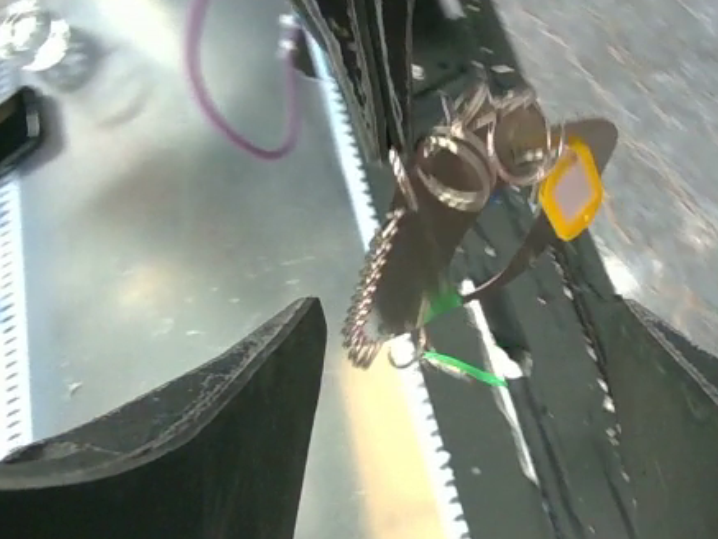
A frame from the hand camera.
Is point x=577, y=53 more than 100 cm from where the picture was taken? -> No.
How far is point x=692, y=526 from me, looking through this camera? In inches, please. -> 3.5 in.
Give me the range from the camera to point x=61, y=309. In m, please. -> 0.668 m.
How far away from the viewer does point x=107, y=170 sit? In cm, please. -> 68.6 cm.
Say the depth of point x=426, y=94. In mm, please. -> 532 mm.
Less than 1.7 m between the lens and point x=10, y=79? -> Yes.
